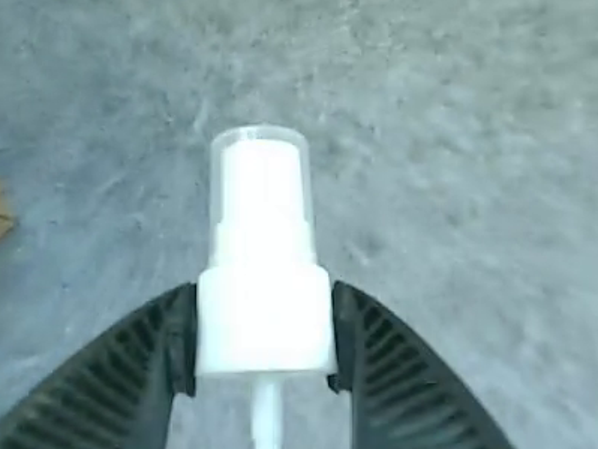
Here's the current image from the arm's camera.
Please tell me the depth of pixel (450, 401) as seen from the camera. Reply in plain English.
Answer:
The range from the camera to pixel (450, 401) is 0.098m.
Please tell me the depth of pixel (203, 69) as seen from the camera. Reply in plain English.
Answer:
The range from the camera to pixel (203, 69) is 0.190m.
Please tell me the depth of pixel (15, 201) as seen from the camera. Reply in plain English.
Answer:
The range from the camera to pixel (15, 201) is 0.188m.
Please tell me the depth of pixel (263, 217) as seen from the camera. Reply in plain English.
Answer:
The range from the camera to pixel (263, 217) is 0.113m.
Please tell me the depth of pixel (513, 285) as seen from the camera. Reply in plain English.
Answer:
The range from the camera to pixel (513, 285) is 0.183m.
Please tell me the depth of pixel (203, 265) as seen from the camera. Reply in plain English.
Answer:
The range from the camera to pixel (203, 265) is 0.185m.
